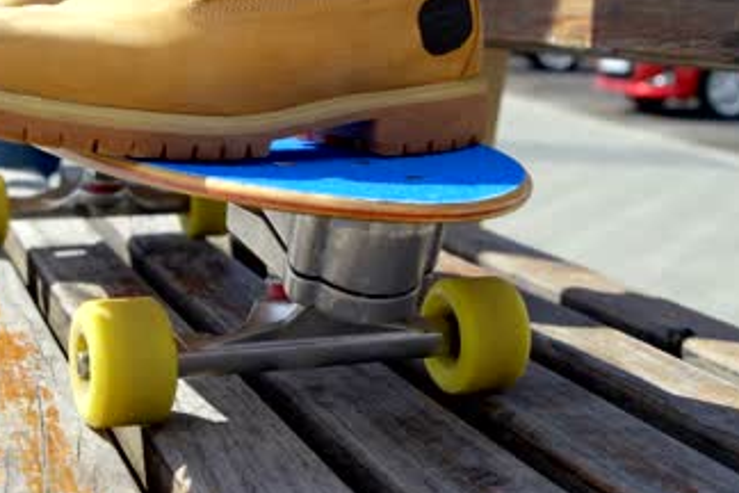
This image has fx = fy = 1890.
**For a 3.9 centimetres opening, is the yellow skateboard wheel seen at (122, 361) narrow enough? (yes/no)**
No.

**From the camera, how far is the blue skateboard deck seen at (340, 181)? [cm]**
Around 89.5 centimetres.

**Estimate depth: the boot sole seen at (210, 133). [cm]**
Around 92.8 centimetres.

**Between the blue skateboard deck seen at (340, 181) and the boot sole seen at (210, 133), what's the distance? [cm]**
Around 7.5 centimetres.

